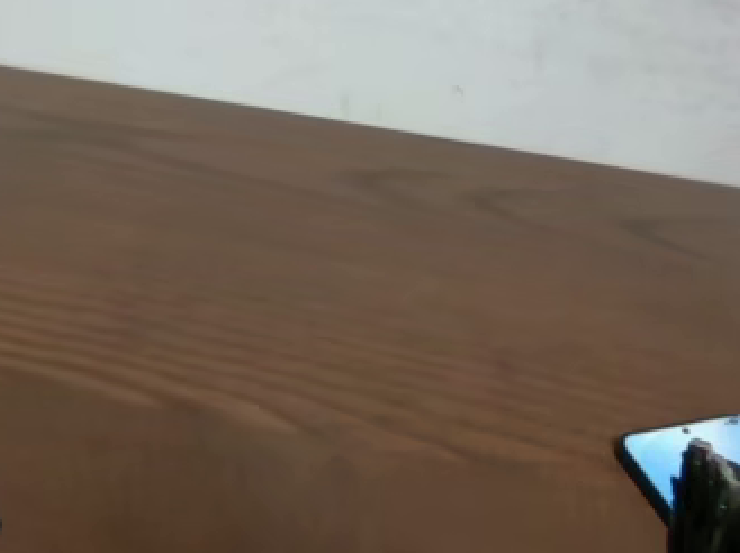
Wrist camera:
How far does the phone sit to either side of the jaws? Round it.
right by 14cm
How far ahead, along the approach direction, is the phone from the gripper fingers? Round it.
18cm
